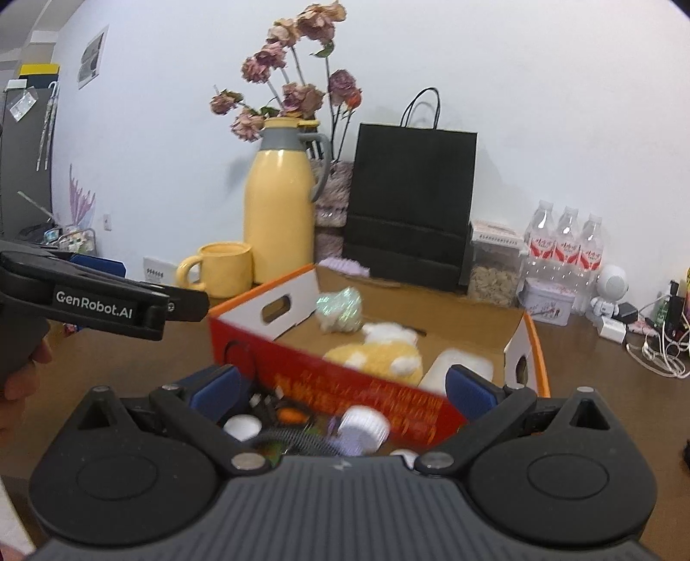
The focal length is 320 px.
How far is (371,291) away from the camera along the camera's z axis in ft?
1.551

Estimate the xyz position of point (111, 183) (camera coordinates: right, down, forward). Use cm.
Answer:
(-113.3, -51.0, 120.1)

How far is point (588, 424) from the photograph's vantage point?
0.220 ft

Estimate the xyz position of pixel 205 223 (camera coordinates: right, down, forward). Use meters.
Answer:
(-0.464, -0.217, 0.992)

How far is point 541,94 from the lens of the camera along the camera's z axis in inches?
20.16

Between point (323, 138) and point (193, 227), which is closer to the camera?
point (323, 138)

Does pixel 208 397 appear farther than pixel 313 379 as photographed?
No

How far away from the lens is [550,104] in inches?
20.09

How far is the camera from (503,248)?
1.745 ft

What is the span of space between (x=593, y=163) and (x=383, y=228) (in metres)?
0.510

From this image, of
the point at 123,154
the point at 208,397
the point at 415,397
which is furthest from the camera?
the point at 123,154

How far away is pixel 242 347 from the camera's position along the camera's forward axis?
295 mm

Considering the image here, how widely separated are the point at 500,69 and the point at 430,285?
0.518 metres

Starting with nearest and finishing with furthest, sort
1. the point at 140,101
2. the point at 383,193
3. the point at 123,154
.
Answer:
the point at 383,193 → the point at 140,101 → the point at 123,154

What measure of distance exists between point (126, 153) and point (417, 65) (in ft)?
4.089

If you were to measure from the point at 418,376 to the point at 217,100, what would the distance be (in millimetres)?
722

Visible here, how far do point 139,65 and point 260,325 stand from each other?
141.8 centimetres

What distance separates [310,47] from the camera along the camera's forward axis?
679 mm

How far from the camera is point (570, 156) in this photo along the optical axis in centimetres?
52.9

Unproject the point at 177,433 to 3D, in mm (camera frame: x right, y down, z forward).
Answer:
(-42, 36, 67)

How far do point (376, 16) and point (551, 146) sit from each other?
0.526 meters

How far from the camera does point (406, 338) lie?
347mm

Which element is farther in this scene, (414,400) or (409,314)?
(409,314)
